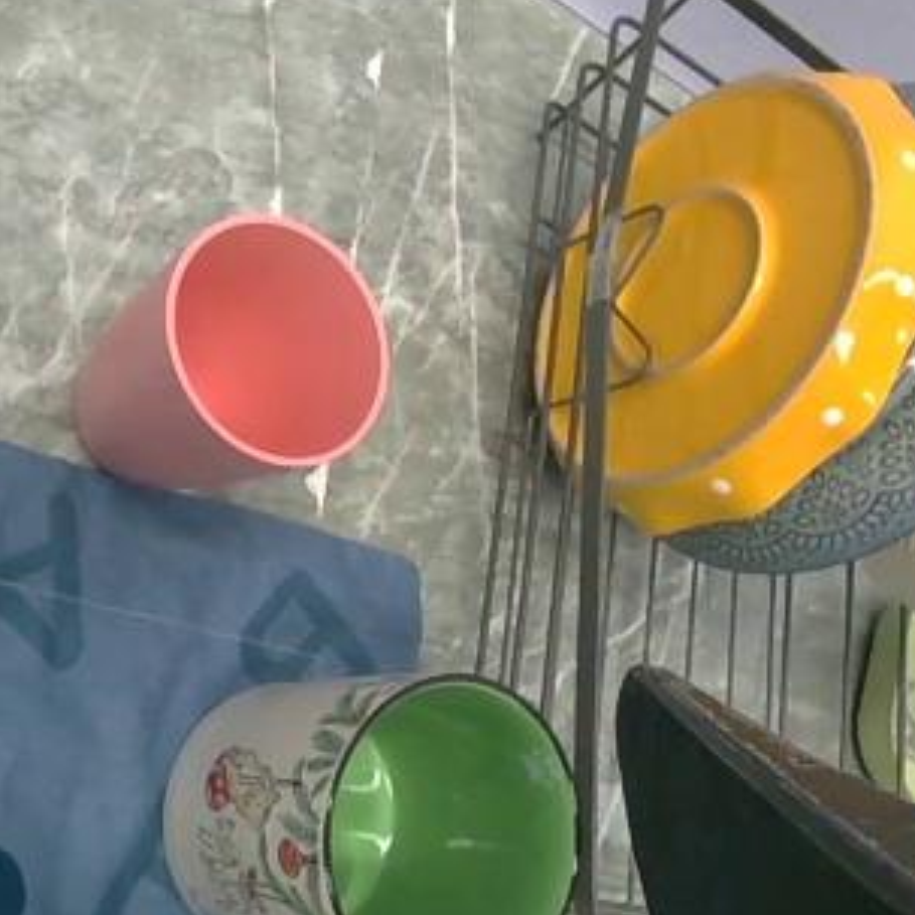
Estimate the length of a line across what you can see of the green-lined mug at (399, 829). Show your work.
Real size ≈ 14.0 cm
Edges: (193, 734), (563, 905)
Size in pixels = √((563 - 193)² + (905 - 734)²) = 408 px
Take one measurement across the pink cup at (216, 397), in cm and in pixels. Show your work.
Real size ≈ 10.7 cm
Edges: (132, 478), (353, 267)
Size in pixels = √((353 - 132)² + (478 - 267)²) = 306 px
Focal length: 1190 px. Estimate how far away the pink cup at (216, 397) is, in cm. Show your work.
Distance from the camera = focal length × real size / size in pixels = 1190 × 10.7 / 306 = 41.6 cm
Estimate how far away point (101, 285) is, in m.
0.444
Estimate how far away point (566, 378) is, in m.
0.514
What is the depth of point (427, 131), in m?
0.547
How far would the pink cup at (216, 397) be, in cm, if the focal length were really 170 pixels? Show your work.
Distance from the camera = focal length × real size / size in pixels = 170 × 10.7 / 306 = 5.9 cm
